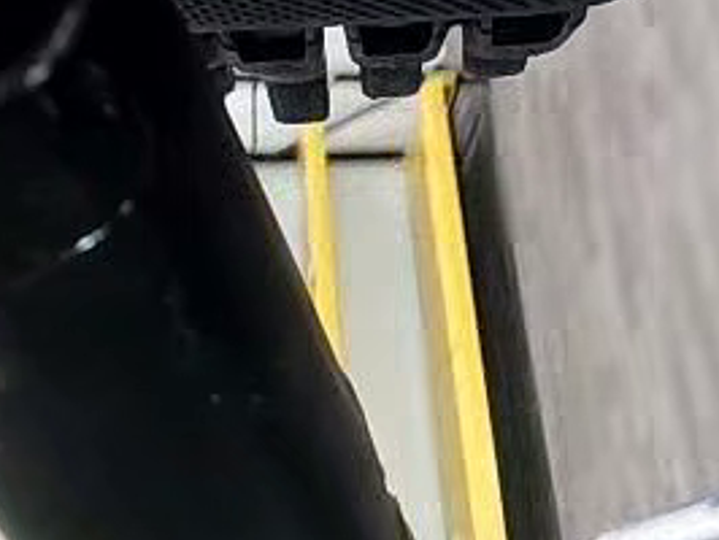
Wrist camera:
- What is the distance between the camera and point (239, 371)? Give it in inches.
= 2.5
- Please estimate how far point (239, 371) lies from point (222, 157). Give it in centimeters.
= 1.7
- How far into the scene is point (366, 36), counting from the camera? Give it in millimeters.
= 123
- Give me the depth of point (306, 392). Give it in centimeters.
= 6.8
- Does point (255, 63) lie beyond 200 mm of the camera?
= no
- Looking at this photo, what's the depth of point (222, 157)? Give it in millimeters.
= 63
